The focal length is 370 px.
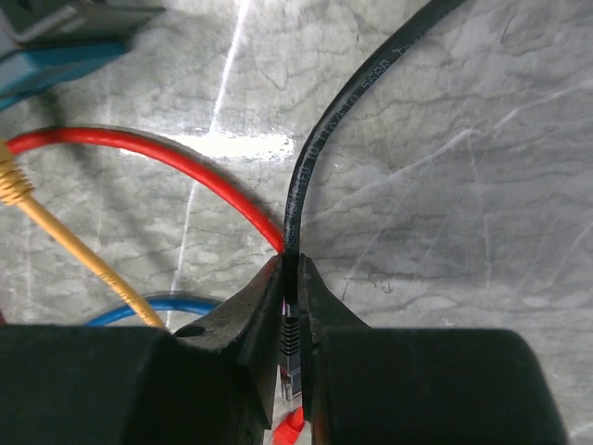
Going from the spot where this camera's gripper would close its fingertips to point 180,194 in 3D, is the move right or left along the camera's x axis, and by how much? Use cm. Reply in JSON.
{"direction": "left", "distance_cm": 4.6}

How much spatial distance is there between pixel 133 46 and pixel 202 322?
0.100 metres

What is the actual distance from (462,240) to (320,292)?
0.231 feet

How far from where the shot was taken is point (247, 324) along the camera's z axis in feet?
0.278

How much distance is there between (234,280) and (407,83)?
0.365 ft

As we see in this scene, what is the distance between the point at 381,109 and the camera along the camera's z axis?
0.405ft

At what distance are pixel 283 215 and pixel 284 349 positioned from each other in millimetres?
55

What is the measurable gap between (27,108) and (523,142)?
0.613ft

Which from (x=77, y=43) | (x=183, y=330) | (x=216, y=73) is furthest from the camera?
(x=216, y=73)

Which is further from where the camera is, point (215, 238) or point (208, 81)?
point (215, 238)

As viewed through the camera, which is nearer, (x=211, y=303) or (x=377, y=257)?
(x=377, y=257)

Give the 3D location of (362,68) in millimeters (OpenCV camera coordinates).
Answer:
(19, -48, 114)

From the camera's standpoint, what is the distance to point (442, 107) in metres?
0.120

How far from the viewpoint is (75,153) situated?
0.150 meters

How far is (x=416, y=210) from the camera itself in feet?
0.458

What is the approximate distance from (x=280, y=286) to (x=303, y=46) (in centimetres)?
8.2

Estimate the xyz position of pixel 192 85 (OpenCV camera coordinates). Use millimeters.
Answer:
(-40, -48, 129)

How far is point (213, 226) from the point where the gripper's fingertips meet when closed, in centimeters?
3.8

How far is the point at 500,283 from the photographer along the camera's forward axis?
0.150 meters

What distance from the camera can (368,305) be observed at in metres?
0.166

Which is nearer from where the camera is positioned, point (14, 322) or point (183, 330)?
point (183, 330)

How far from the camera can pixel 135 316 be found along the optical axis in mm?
194

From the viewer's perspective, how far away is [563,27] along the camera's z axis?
10.5 cm

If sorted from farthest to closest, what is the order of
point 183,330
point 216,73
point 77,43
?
point 216,73 → point 77,43 → point 183,330

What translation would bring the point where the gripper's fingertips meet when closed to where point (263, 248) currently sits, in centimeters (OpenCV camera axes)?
(-1.2, -0.6, 1.0)

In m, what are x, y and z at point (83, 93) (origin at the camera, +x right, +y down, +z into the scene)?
(-0.083, -0.048, 0.137)

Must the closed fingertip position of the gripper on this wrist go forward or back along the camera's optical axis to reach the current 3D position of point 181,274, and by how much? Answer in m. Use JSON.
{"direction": "forward", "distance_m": 0.025}
